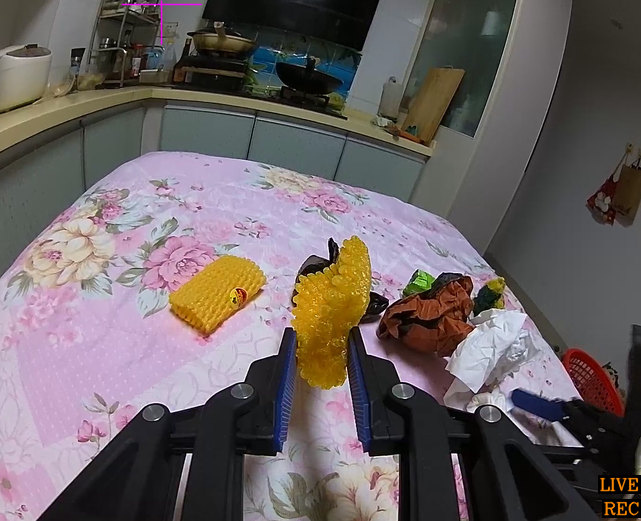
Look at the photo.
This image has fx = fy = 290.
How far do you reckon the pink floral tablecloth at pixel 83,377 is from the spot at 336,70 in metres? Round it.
1.68
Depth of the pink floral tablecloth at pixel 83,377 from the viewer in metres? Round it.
0.13
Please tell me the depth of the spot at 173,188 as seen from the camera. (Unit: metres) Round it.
0.34
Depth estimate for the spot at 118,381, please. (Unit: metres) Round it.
0.14
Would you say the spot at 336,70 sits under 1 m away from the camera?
no
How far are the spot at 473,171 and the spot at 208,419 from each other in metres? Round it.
1.12
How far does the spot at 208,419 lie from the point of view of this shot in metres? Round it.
0.06
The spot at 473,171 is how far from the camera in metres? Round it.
0.93
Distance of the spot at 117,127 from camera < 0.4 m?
no
